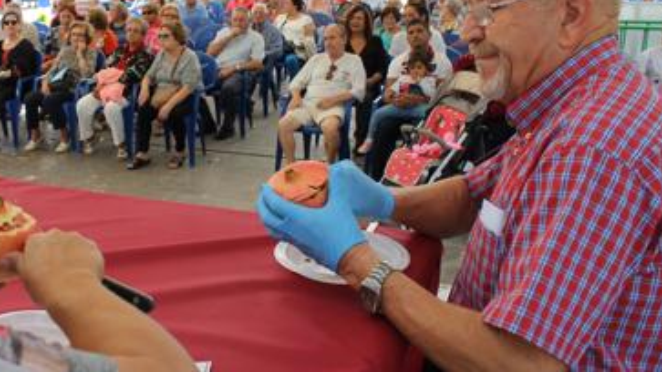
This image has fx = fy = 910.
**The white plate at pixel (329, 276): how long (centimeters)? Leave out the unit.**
18.2

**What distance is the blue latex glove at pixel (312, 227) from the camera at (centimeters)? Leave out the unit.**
117.9

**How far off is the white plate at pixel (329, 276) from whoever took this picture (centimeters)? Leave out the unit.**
121.3

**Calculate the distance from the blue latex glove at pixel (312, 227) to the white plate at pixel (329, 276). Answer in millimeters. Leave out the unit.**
82

